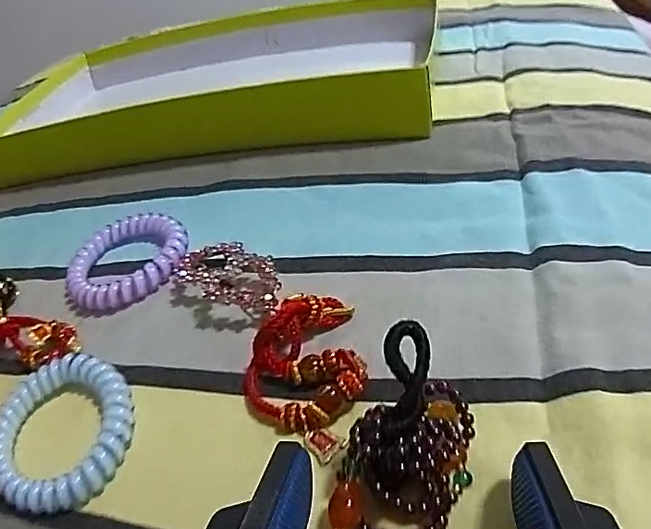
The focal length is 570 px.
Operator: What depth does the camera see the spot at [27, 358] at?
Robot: 17.9 cm.
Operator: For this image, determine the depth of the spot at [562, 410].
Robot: 12.9 cm.
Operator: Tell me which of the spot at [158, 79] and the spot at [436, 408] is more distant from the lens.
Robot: The spot at [158, 79].
